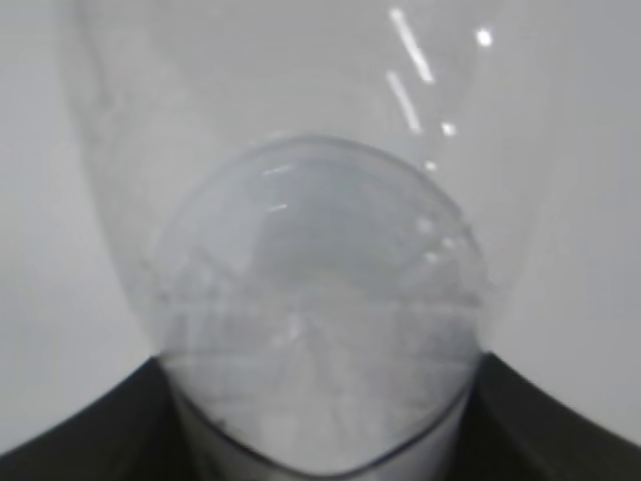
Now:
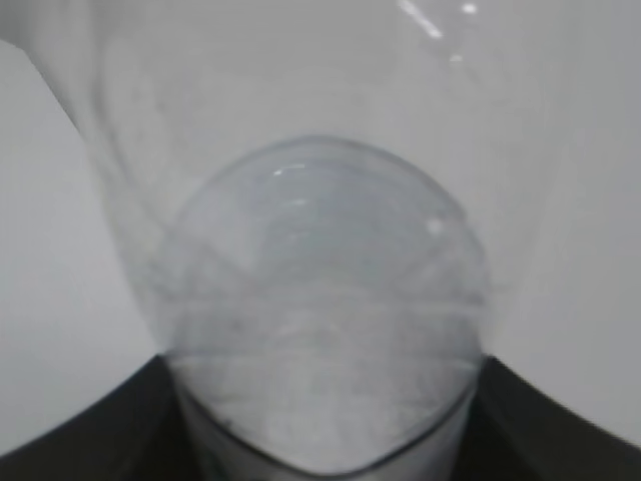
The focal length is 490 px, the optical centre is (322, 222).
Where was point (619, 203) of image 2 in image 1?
[579, 303]
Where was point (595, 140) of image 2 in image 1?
[577, 240]
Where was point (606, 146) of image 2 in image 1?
[585, 249]
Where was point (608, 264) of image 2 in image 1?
[551, 352]
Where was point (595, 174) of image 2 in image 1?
[567, 269]
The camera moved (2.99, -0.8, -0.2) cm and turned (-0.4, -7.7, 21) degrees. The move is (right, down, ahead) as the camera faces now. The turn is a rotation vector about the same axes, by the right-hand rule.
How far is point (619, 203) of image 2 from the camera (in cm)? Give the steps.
In image 1: (579, 303)
Lens distortion: small
Without the rotation = (579, 303) rotated by (0.4, 7.7, -21) degrees = (681, 188)
Shift in x = 681 - 619 = 62 px
Pixels from centre = 681 - 322 = 359 px
Depth = (focal length × move right - pixels from centre × move ahead) / shift = (490 × 2.99 - 359 × (-0.2)) / 62 = (1465.1 - (-71.8)) / 62 = 1536.9 / 62 = 24.8 cm
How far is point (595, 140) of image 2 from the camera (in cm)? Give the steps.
In image 1: (577, 240)
Lens distortion: small
Without the rotation = (577, 240) rotated by (0.4, 7.7, -21) degrees = (654, 125)
Shift in x = 654 - 595 = 59 px
Pixels from centre = 654 - 322 = 332 px
Depth = (focal length × move right - pixels from centre × move ahead) / shift = (490 × 2.99 - 332 × (-0.2)) / 59 = (1465.1 - (-66.4)) / 59 = 1531.5 / 59 = 26.0 cm
